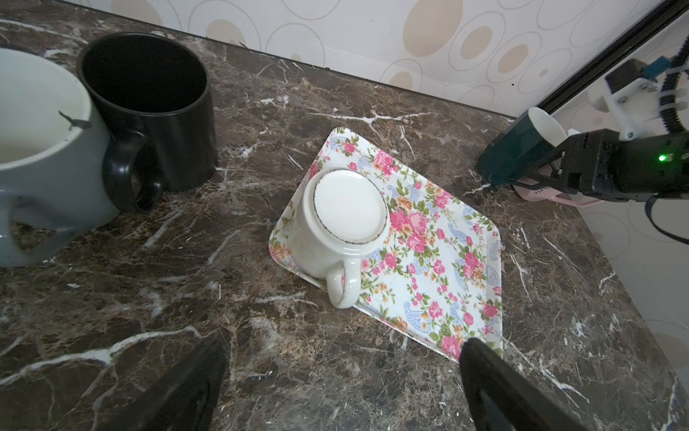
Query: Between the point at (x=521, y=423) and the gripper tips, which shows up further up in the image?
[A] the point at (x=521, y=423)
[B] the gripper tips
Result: [B]
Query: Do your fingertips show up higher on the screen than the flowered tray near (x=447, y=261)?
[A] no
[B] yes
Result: [A]
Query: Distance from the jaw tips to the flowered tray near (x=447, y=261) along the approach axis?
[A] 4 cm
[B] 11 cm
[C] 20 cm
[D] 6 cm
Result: [C]
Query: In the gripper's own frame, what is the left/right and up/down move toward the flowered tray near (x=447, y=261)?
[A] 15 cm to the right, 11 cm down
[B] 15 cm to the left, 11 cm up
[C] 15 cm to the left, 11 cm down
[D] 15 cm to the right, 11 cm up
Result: [A]
